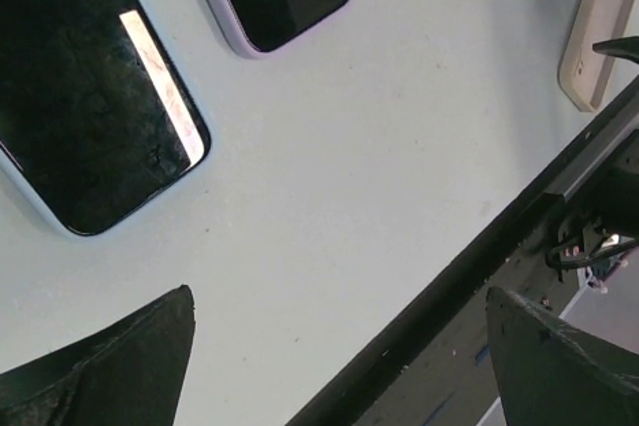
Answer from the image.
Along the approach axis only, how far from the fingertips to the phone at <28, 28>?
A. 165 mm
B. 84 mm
B.
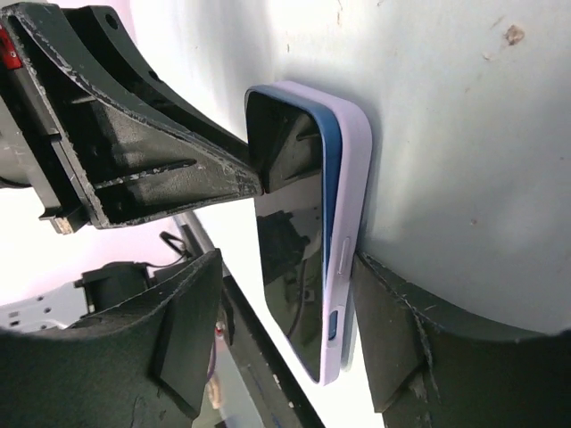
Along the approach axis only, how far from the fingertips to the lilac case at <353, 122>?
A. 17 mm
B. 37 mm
A.
